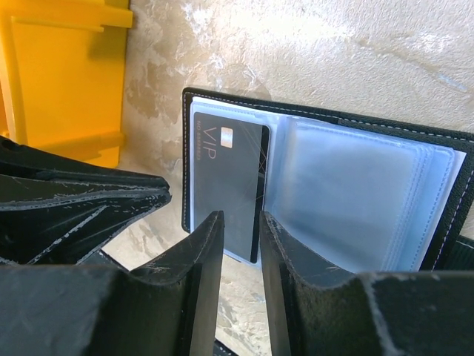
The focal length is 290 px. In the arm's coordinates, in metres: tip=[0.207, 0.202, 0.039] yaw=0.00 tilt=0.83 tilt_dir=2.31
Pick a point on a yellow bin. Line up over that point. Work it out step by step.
Yellow bin: at (63, 46)
Going straight down, the gripper lands at: (261, 205)
Error right in the picture ≈ -0.112 m
Error up in the picture ≈ 0.088 m
Picture right, in the arm's axes = (cos(yaw), sin(yaw)) = (cos(0.00), sin(0.00)) = (1.000, 0.000)
Picture up, in the arm's axes = (-sin(yaw), cos(yaw)) = (0.000, 1.000)
Move = error right × picture right + error up × picture up = -0.112 × (1.000, 0.000) + 0.088 × (0.000, 1.000) = (-0.112, 0.088) m
Goal = tip + move = (0.207, 0.202) + (-0.112, 0.088) = (0.095, 0.290) m
Length of the move = √((-0.112)² + 0.088²) = 0.142 m
Lined up to begin with (within 0.02 m)? 0.142 ≥ 0.02, so no
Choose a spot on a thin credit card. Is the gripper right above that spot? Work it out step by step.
Thin credit card: at (231, 147)
Going straight down, the gripper lands at: (261, 205)
Error right in the picture ≈ -0.020 m
Error up in the picture ≈ 0.031 m
Picture right, in the arm's axes = (cos(yaw), sin(yaw)) = (cos(0.00), sin(0.00)) = (1.000, 0.000)
Picture up, in the arm's axes = (-sin(yaw), cos(yaw)) = (0.000, 1.000)
Move = error right × picture right + error up × picture up = -0.020 × (1.000, 0.000) + 0.031 × (0.000, 1.000) = (-0.020, 0.031) m
Goal = tip + move = (0.207, 0.202) + (-0.020, 0.031) = (0.187, 0.233) m
Length of the move = √((-0.020)² + 0.031²) = 0.037 m
Lined up (within 0.02 m)? 0.037 ≥ 0.02, so no
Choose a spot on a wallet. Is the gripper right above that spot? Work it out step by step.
Wallet: at (372, 192)
Going straight down, the gripper lands at: (261, 205)
Error right in the picture ≈ 0.057 m
Error up in the picture ≈ 0.020 m
Picture right, in the arm's axes = (cos(yaw), sin(yaw)) = (cos(0.00), sin(0.00)) = (1.000, 0.000)
Picture up, in the arm's axes = (-sin(yaw), cos(yaw)) = (0.000, 1.000)
Move = error right × picture right + error up × picture up = 0.057 × (1.000, 0.000) + 0.020 × (0.000, 1.000) = (0.057, 0.020) m
Goal = tip + move = (0.207, 0.202) + (0.057, 0.020) = (0.264, 0.222) m
Length of the move = √(0.057² + 0.020²) = 0.060 m
Lined up (within 0.02 m)? 0.060 ≥ 0.02, so no
